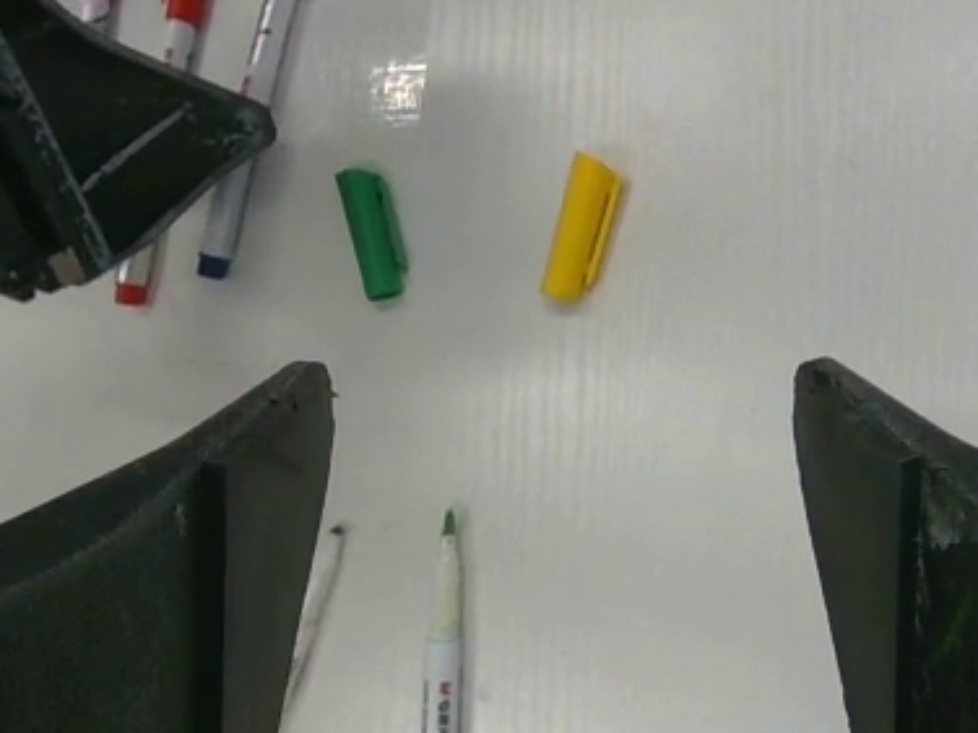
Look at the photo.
Comparing the yellow cap at (594, 183) with the green cap at (370, 209), the fingertips are nearer to the yellow cap.
Measured sideways from the fingers, the position of the white pen at (443, 651) is 0.034 meters left.
The approach depth from the fingertips to the white pen at (443, 651) is about 0.015 meters.
